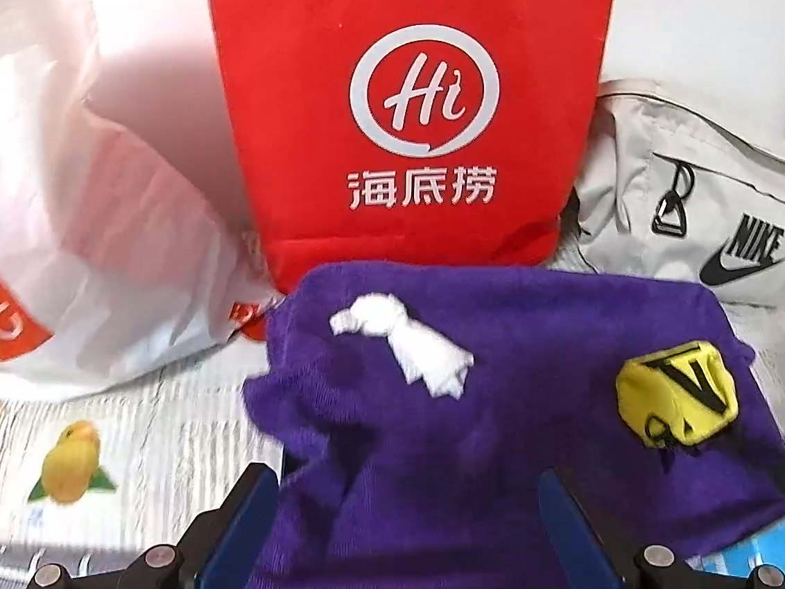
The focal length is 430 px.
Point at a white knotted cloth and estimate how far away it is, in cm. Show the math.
Location: (410, 342)
Opposite edges: (351, 305), (464, 382)
Apparent size = sqrt((464 - 351)^2 + (382 - 305)^2) = 137 px
Real size: about 8.7 cm
Depth = focal length * real size / apparent size = 430 * 8.7 / 137 = 27.3 cm
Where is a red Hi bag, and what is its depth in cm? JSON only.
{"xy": [410, 92], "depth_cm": 20.4}
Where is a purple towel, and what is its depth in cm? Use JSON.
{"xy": [486, 432], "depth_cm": 23.8}
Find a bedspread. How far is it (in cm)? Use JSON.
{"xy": [139, 432], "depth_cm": 24.3}
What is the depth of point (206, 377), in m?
0.27
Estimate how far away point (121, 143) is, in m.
0.17
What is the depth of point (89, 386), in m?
0.23
